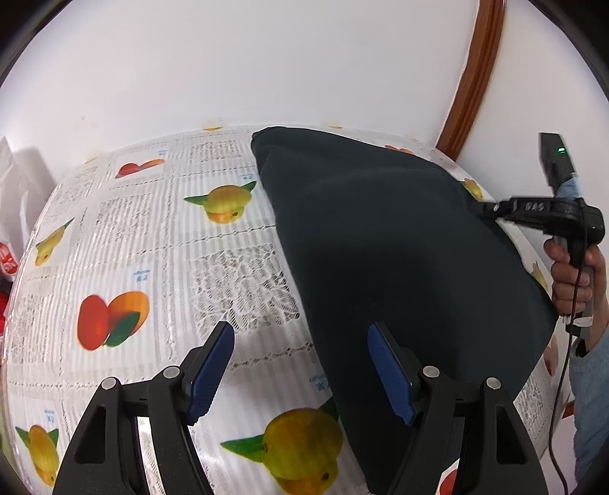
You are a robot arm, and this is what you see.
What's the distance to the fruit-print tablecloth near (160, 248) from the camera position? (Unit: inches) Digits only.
7.5
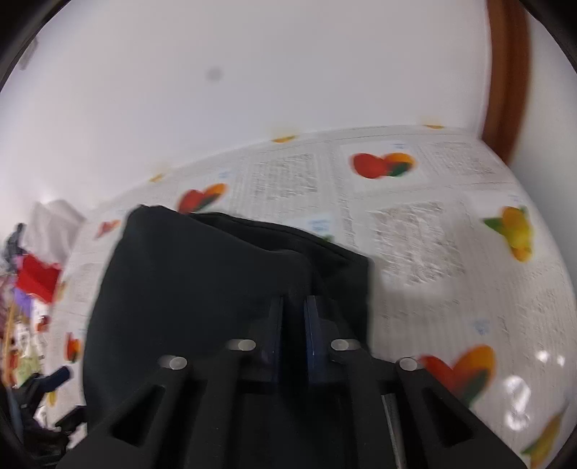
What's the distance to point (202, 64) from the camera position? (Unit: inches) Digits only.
7.7
